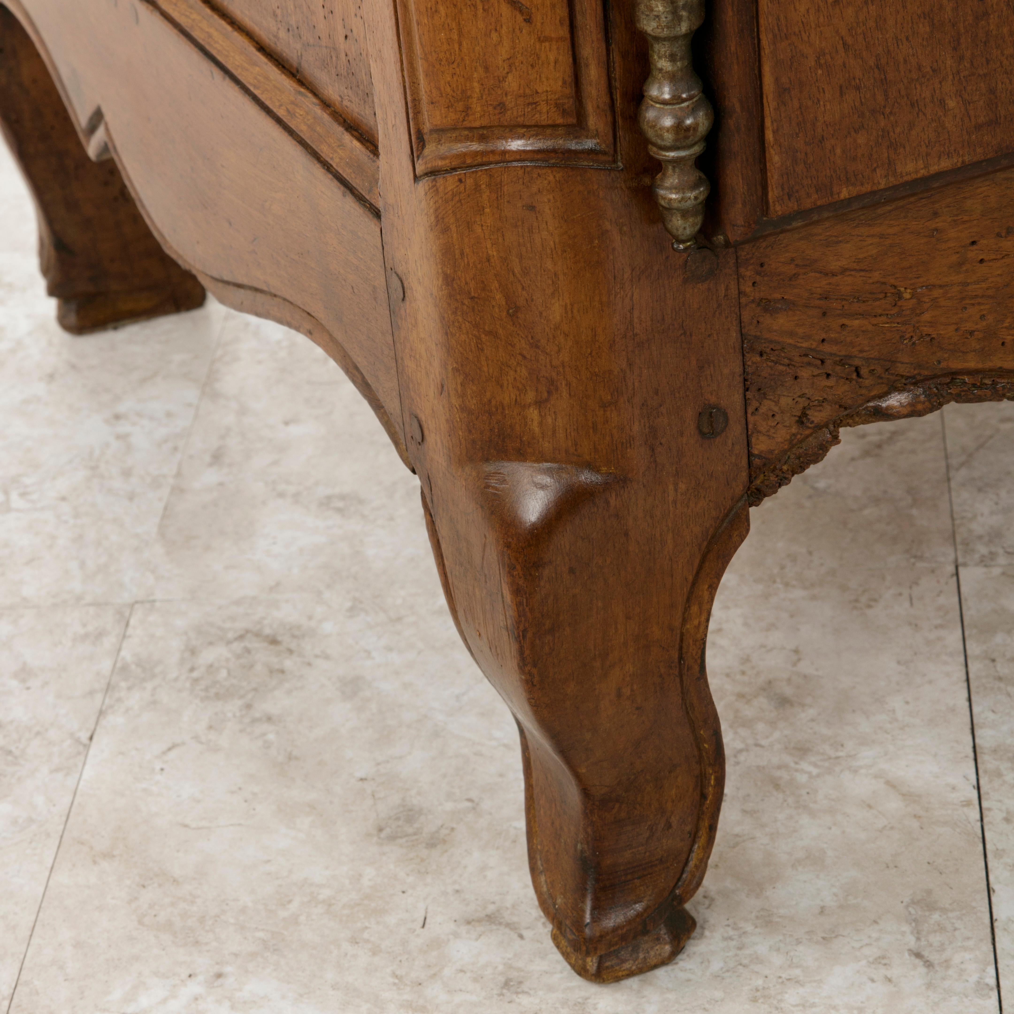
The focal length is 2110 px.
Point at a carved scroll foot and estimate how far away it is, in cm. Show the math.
Pixel: (598, 705)
Edges: (554, 466), (647, 968)
Apparent span = sqrt((647 - 554)^2 + (968 - 466)^2) = 511 px
Actual span: about 18.0 cm
Depth = focal length * actual span / apparent span = 2110 * 18.0 / 511 = 74.3 cm
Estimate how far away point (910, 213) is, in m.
0.697
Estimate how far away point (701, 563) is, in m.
0.734
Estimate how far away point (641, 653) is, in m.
0.736
